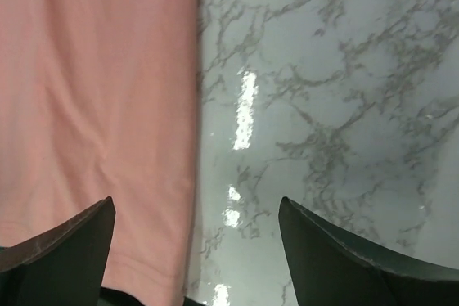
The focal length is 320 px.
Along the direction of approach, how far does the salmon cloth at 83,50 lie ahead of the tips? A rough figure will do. 12 centimeters
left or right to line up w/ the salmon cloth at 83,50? Left
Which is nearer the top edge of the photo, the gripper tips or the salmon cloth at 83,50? The salmon cloth at 83,50
